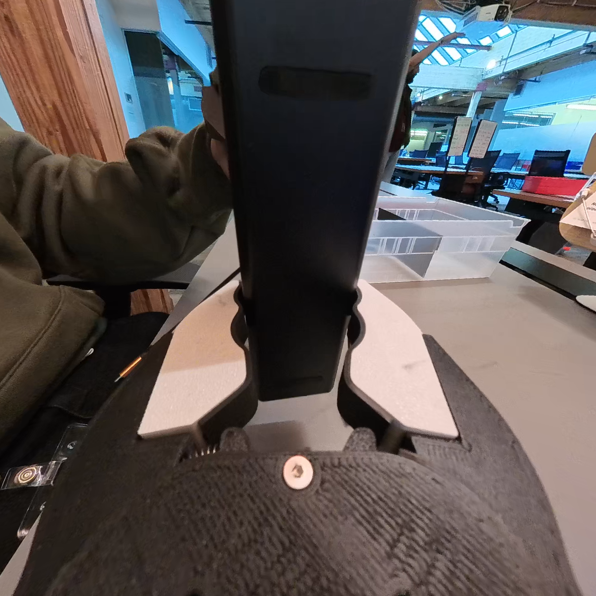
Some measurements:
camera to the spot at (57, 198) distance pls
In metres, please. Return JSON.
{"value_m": 0.287}

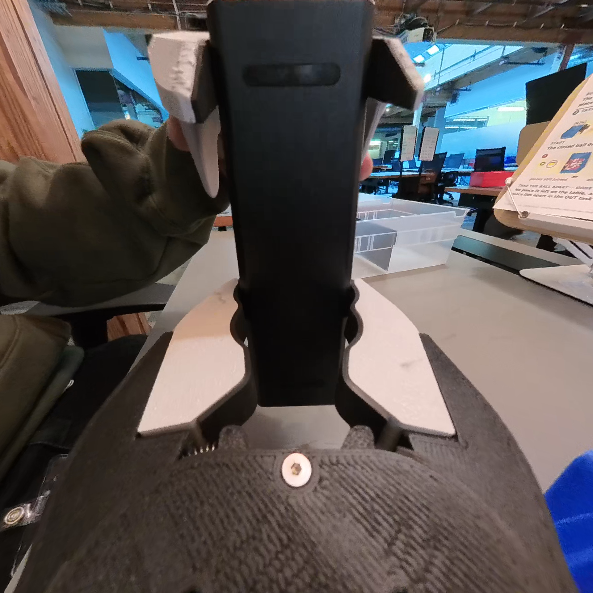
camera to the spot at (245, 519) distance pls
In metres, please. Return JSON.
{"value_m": 0.043}

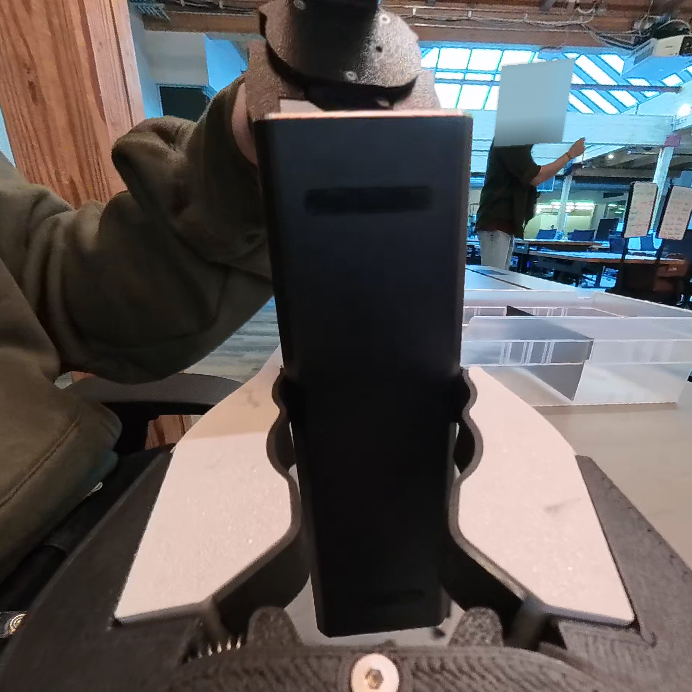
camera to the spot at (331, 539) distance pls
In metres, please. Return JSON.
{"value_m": 0.127}

